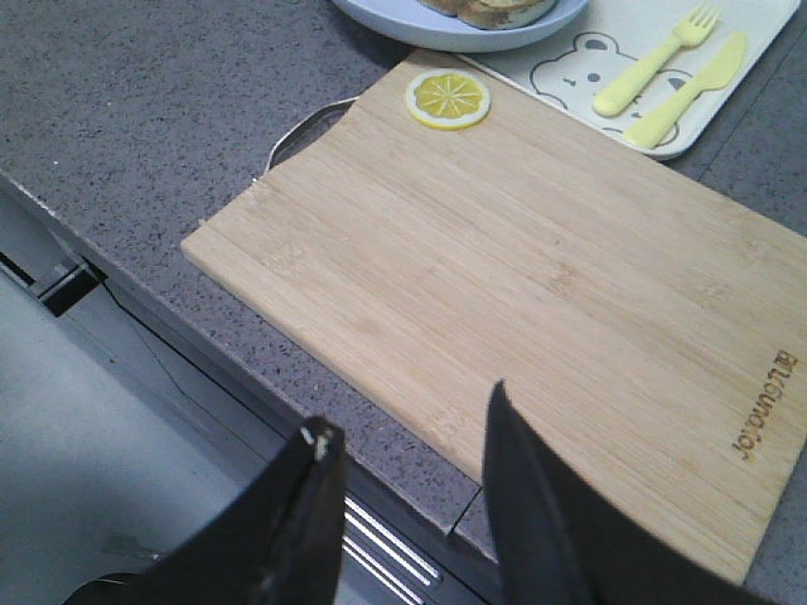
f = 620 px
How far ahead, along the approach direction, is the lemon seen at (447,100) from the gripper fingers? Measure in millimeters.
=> 345 millimetres
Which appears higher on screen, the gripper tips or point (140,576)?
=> the gripper tips
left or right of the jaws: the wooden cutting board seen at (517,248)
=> right
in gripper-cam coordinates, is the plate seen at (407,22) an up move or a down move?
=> up
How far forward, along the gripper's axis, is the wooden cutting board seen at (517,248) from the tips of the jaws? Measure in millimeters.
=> 253 millimetres
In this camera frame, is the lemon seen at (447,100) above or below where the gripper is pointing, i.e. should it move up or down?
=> up
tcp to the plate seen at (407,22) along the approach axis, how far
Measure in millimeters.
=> 355 millimetres
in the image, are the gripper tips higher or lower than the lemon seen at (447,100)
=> lower
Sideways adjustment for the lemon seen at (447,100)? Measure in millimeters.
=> 27 millimetres to the right
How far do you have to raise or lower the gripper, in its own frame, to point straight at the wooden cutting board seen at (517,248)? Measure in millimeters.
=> 36 millimetres down
